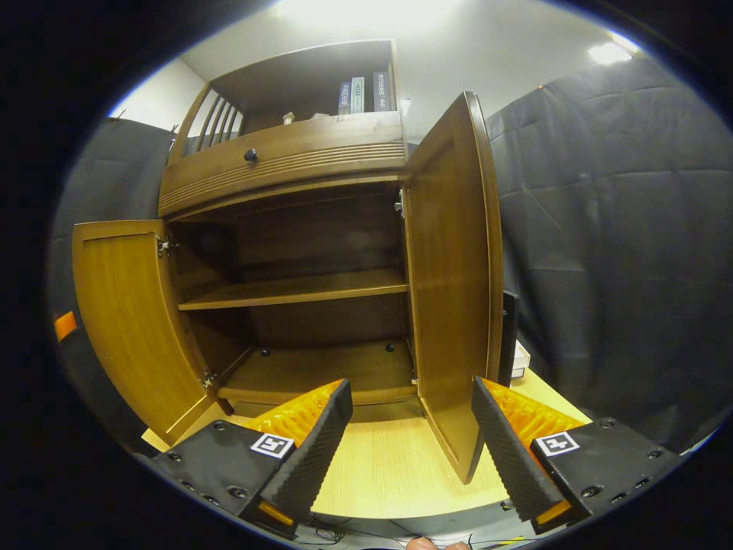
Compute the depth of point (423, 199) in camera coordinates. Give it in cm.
27.2 cm
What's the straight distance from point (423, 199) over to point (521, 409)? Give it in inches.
10.2 in
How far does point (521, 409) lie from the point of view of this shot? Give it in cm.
8.4 cm
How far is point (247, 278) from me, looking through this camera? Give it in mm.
681 mm
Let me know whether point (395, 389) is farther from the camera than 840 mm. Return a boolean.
False
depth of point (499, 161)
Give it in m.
1.035 m
